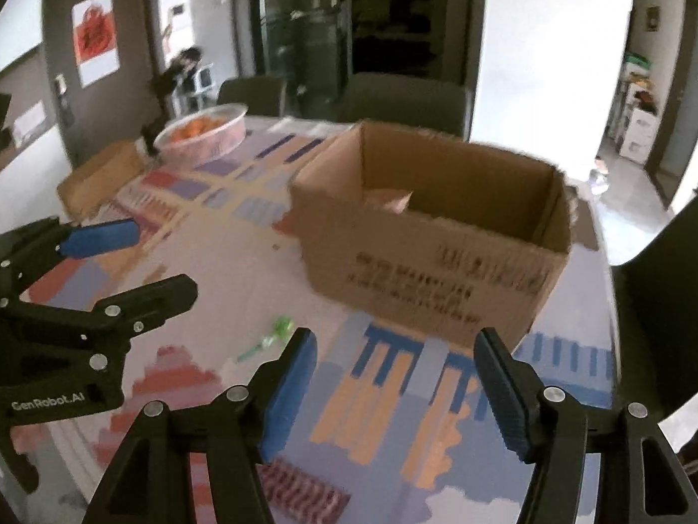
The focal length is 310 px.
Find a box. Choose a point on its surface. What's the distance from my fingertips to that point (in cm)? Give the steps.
Where the fingertips would meet: at (398, 334), depth: about 12.9 cm
Box: at (475, 253), depth: about 20.9 cm
Ahead = object depth - fingertip depth = 20.9 - 12.9 = 8.0 cm
Right of the fingertips: about 5.4 cm
Down from the fingertips: about -3.4 cm
Distance = sqrt(ahead^2 + right^2 + down^2) = sqrt(8.0^2 + 5.4^2 + (-3.4)^2) = 10.2 cm
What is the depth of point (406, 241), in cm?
22.9
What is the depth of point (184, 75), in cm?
153.4
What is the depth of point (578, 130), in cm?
111.1
